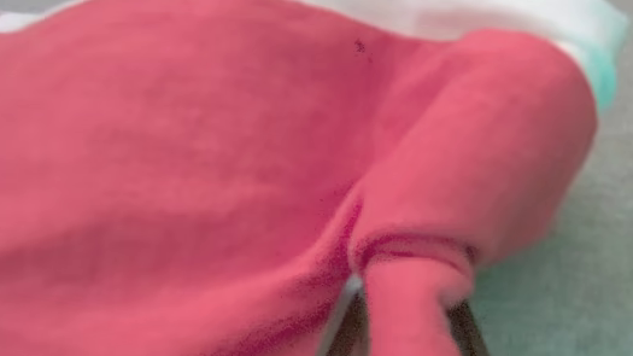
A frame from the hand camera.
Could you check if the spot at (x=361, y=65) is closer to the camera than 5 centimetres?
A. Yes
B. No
B
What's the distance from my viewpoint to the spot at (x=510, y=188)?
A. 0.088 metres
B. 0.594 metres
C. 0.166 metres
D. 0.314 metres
A
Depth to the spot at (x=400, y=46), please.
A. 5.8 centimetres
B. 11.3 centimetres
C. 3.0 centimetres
B
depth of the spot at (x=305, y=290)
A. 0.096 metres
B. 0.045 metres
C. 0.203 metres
A
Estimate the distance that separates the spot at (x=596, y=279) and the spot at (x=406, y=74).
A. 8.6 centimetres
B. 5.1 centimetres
B
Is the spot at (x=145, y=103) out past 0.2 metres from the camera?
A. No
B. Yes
A
